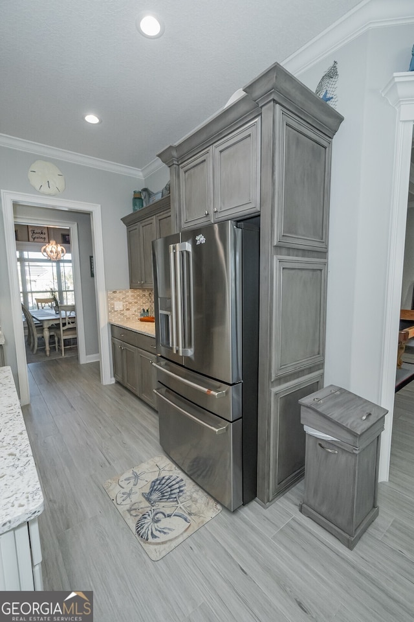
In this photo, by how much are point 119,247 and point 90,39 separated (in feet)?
7.77

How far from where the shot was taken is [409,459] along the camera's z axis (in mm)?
2213

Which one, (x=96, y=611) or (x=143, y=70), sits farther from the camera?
(x=143, y=70)

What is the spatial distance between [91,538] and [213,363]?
4.04ft

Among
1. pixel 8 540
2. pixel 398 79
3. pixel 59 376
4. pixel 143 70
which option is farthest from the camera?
pixel 59 376

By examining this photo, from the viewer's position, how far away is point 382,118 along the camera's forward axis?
1.70 metres

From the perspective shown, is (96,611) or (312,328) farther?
(312,328)

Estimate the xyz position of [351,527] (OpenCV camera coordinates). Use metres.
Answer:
(0.79, 1.18, 1.49)

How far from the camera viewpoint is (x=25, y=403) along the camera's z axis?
10.9ft

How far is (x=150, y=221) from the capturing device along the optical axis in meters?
3.40

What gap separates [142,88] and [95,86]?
38cm

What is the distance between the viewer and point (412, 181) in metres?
3.33

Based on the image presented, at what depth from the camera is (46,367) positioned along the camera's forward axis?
4.80 metres

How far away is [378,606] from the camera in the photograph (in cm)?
124

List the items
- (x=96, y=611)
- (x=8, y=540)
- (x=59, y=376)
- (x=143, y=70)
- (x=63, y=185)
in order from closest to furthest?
(x=8, y=540), (x=96, y=611), (x=143, y=70), (x=63, y=185), (x=59, y=376)

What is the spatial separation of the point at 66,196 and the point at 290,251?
10.1ft

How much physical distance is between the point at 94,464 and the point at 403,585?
2095 millimetres

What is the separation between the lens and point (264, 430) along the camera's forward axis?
5.62ft

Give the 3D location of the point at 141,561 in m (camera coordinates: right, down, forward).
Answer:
(-0.35, 1.33, 1.46)

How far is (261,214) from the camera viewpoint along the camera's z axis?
1.59 m

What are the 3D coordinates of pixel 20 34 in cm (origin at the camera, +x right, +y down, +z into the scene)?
(-121, -179, 177)

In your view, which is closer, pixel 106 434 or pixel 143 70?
pixel 143 70

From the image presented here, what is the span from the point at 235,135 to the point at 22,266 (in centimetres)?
793
